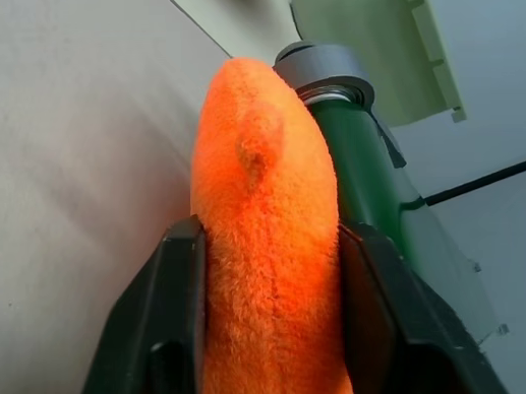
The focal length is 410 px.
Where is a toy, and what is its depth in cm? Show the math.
Location: (264, 253)
Opposite edges: (207, 254), (338, 247)
Size in the image = √((338 − 207)² + (254 − 247)²) = 131 px
Real size ≈ 2.7 cm
Depth = focal length × real size ÷ size in the image = 410 × 2.7 ÷ 131 = 8.5 cm
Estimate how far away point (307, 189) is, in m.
0.084
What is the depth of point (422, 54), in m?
0.497
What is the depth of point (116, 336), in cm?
7.0
